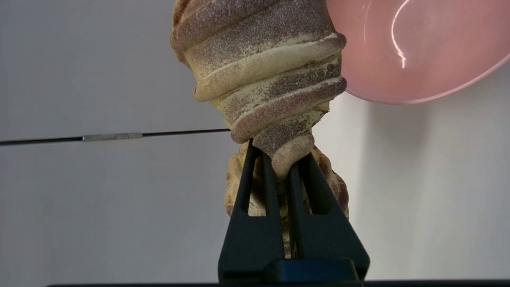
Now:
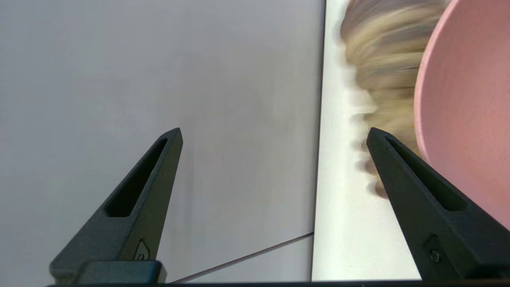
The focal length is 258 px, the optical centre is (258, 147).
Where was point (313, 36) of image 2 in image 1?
out of view
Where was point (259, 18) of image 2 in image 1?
out of view
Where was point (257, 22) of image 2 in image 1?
out of view
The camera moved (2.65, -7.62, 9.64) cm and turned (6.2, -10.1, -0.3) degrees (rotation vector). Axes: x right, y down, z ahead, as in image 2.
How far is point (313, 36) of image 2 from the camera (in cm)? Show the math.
In image 1: out of view, so can't triangulate
Estimated depth ≈ 23.7 cm
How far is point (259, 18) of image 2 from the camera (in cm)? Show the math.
In image 1: out of view, so can't triangulate
Estimated depth ≈ 19.4 cm
